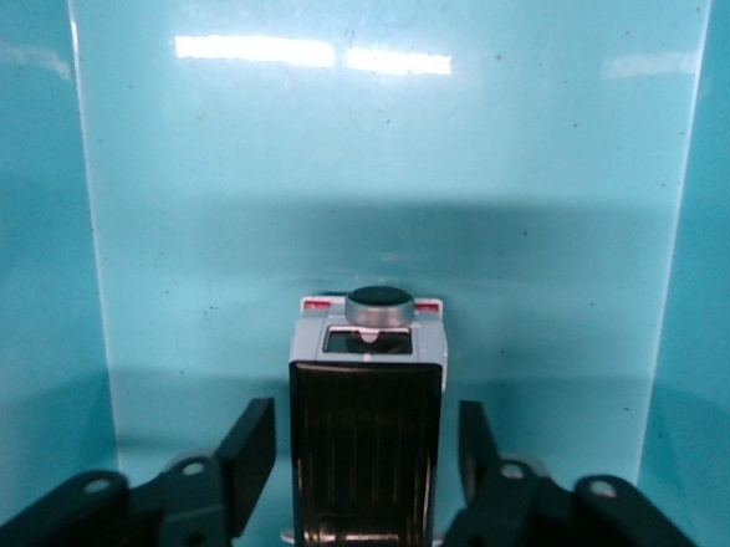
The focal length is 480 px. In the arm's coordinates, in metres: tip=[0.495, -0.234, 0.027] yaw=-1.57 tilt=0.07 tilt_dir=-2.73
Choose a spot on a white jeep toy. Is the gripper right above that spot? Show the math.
White jeep toy: at (368, 435)
Spot straight below the gripper: (369, 425)
Error right in the image ≈ 0.001 m
Error up in the image ≈ 0.010 m (measured in the arm's xy plane; from this camera angle, the point appears below the landing spot)
Image right, in the arm's axes = (cos(yaw), sin(yaw)) = (cos(-1.57), sin(-1.57)) = (0.001, -1.000)
Image up, in the arm's axes = (-sin(yaw), cos(yaw)) = (1.000, 0.001)
Move = error right · image right + error up · image up = 0.001 · (0.001, -1.000) + 0.010 · (1.000, 0.001) = (0.010, -0.001) m
New position = tip + move = (0.495, -0.234) + (0.010, -0.001) = (0.505, -0.235) m
Distance to move = √(0.010² + (-0.001)²) = 0.010 m
Lined up (within 0.02 m)? 0.010 < 0.02, so yes
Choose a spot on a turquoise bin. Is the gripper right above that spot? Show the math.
Turquoise bin: at (387, 137)
Spot straight below the gripper: (369, 425)
Error right in the image ≈ 0.009 m
Error up in the image ≈ 0.097 m
Image right, in the arm's axes = (cos(yaw), sin(yaw)) = (cos(-1.57), sin(-1.57)) = (0.001, -1.000)
Image up, in the arm's axes = (-sin(yaw), cos(yaw)) = (1.000, 0.001)
Move = error right · image right + error up · image up = 0.009 · (0.001, -1.000) + 0.097 · (1.000, 0.001) = (0.097, -0.009) m
New position = tip + move = (0.495, -0.234) + (0.097, -0.009) = (0.592, -0.243) m
Distance to move = √(0.097² + (-0.009)²) = 0.097 m
Lined up (within 0.02 m)? 0.097 ≥ 0.02, so no
